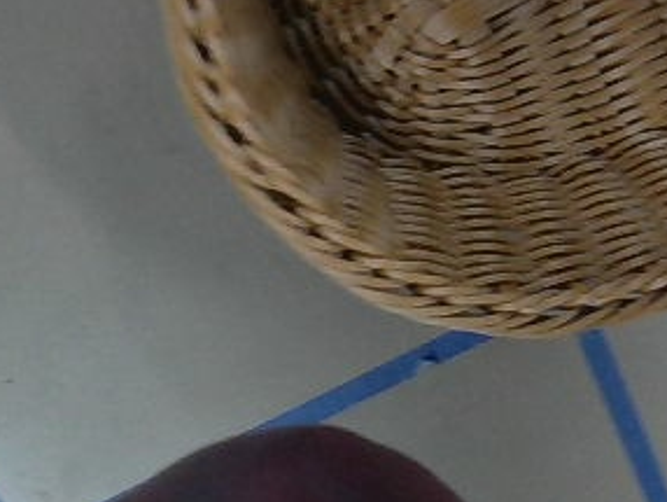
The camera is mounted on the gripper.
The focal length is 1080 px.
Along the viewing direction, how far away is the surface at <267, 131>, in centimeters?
Roughly 33.5 centimeters from the viewpoint.
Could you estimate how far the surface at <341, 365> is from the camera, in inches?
It's roughly 16.4 inches from the lens.
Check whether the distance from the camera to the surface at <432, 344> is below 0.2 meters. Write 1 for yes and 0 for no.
0
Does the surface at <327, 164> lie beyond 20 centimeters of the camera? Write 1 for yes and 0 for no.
1
